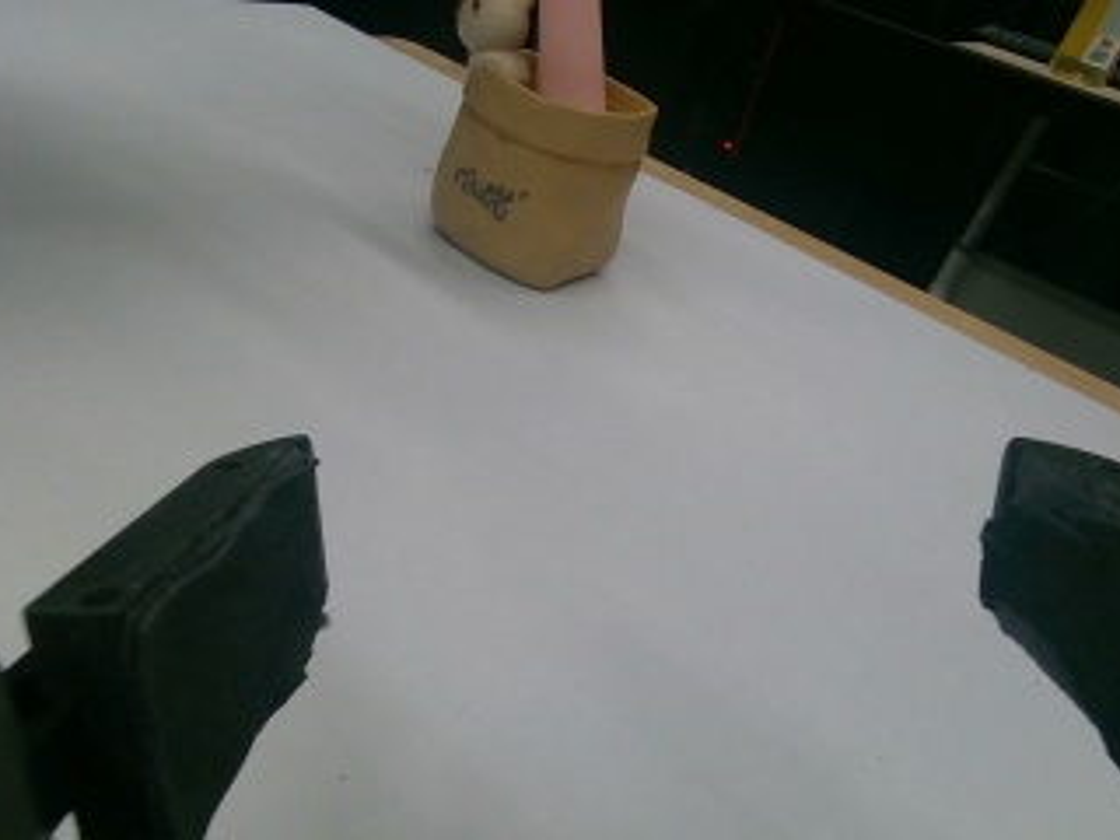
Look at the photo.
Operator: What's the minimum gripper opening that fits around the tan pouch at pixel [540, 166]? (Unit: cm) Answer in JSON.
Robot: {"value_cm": 7.7}
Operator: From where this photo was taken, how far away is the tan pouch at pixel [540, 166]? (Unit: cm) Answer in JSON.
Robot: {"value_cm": 29.3}
